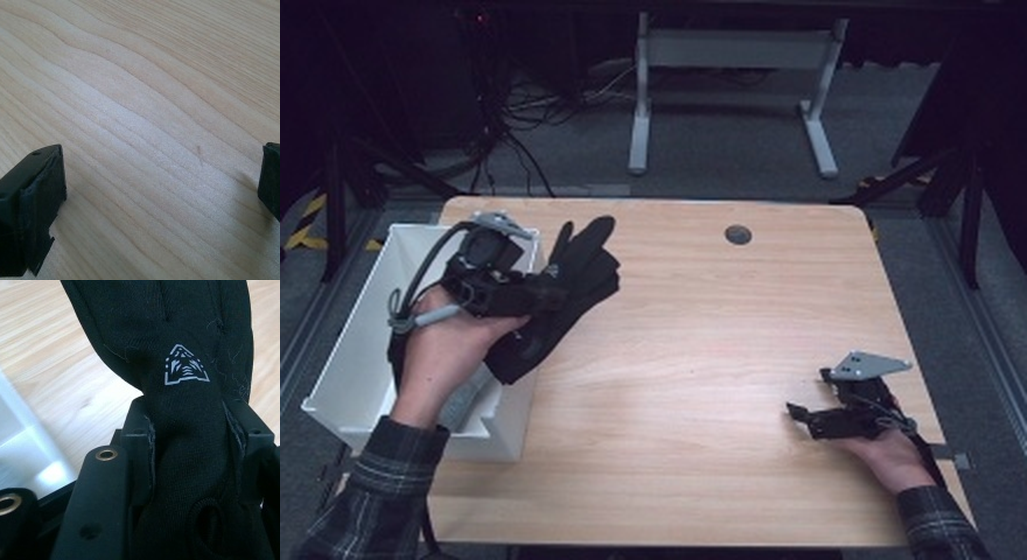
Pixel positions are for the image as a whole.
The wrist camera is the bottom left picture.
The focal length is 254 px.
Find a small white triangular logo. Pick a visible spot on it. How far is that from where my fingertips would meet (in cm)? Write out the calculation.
Where the fingertips would meet: at (193, 424), depth ≈ 11.2 cm
Small white triangular logo: at (185, 366), depth ≈ 9.9 cm
Forward = object depth - fingertip depth = 9.9 - 11.2 = -1.3 cm
Right of the fingertips ≈ -0.4 cm
Down from the fingertips ≈ -2.3 cm
Distance = sqrt(forward^2 + right^2 + down^2) = sqrt((-1.3)^2 + (-0.4)^2 + (-2.3)^2) = 2.7 cm
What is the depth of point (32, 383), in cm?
31.7
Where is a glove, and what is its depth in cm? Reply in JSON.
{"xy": [180, 350], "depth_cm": 10.2}
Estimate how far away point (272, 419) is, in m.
0.34
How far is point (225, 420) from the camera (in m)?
0.10
